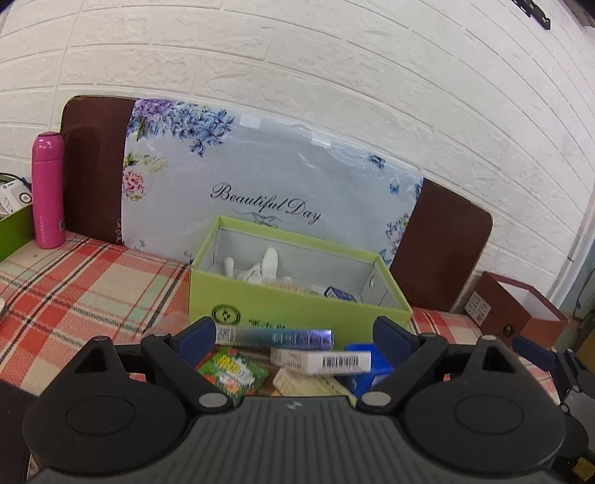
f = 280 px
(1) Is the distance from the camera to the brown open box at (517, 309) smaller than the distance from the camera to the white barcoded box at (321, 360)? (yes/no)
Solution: No
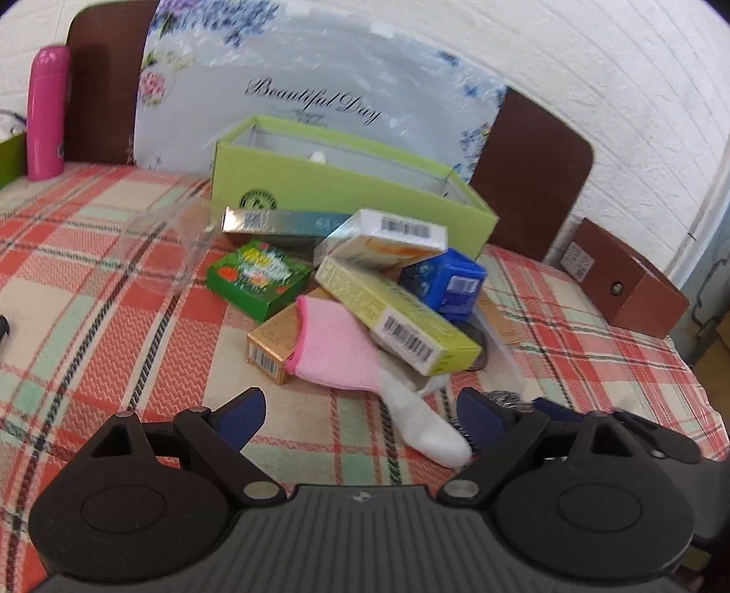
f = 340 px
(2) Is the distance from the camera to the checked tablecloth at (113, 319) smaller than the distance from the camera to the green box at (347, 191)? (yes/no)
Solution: Yes
